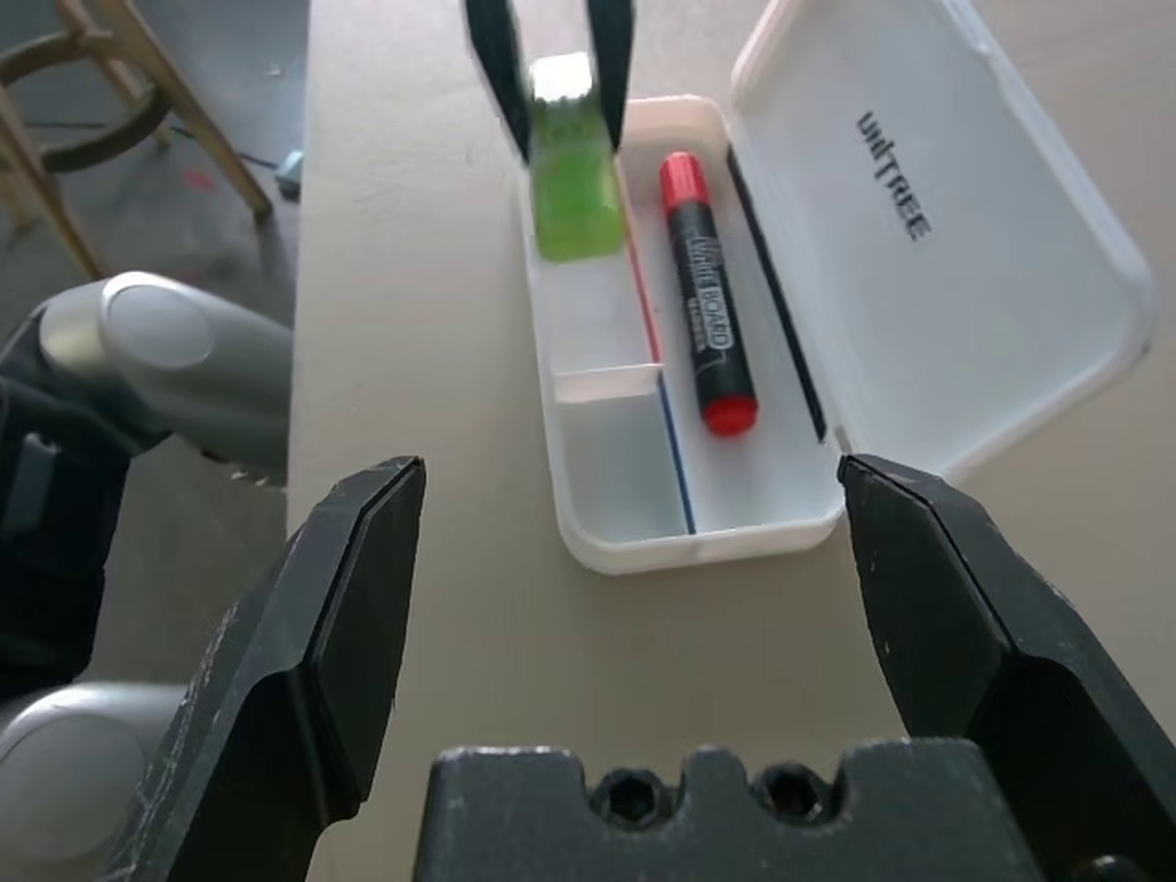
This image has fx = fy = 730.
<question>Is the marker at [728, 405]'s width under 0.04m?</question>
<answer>Yes</answer>
